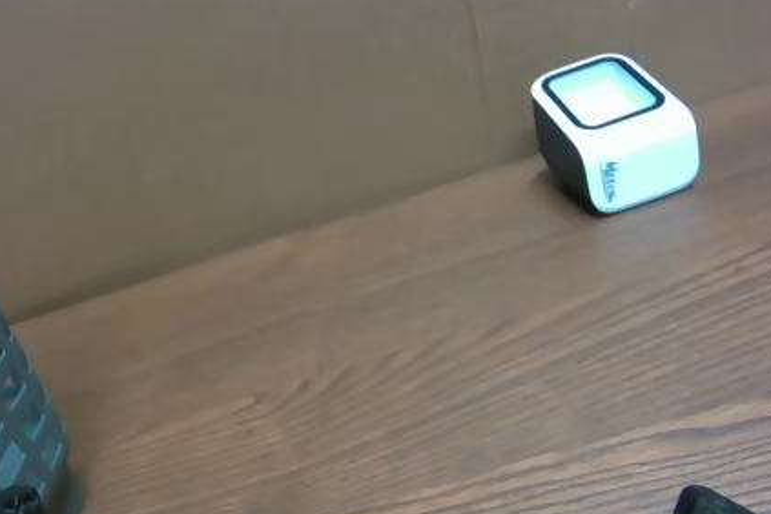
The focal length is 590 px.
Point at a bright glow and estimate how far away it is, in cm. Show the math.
Position in the image: (596, 90)
Edges: (565, 105), (637, 79)
Size in the image = √((637 - 565)² + (105 - 79)²) = 77 px
True size ≈ 6.2 cm
Distance from the camera = focal length × true size / size in the image = 590 × 6.2 / 77 = 47.5 cm
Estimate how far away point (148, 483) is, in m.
0.37
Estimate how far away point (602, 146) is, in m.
0.44
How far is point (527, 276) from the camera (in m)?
0.43
